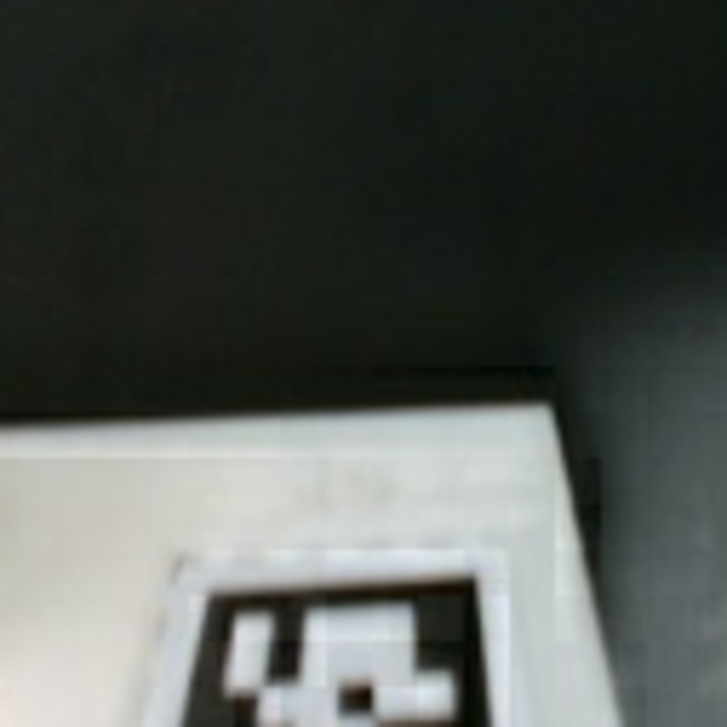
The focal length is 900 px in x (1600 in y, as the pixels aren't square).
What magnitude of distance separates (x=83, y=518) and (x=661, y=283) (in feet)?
0.183

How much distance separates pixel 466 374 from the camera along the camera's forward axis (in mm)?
88

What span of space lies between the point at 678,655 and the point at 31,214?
6.9cm

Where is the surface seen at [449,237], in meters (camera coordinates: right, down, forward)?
(0.008, -0.007, 0.085)

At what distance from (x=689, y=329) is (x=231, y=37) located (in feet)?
0.151

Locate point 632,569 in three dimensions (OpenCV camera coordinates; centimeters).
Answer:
(2.8, 1.2, 9.2)

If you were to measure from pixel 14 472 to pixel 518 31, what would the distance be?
5.4 cm

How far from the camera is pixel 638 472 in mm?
89

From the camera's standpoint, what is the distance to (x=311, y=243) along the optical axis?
0.086 meters

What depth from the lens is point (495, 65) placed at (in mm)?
82

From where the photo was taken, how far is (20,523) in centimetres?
8.6

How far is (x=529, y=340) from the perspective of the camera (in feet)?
0.285

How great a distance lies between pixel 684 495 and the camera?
0.090 meters

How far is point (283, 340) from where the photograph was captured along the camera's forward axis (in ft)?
0.288

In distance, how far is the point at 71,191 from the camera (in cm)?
8.6

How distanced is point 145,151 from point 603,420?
46 mm

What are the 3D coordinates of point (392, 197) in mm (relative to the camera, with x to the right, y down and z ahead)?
(3, -9, 85)

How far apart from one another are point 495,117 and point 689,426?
27 millimetres
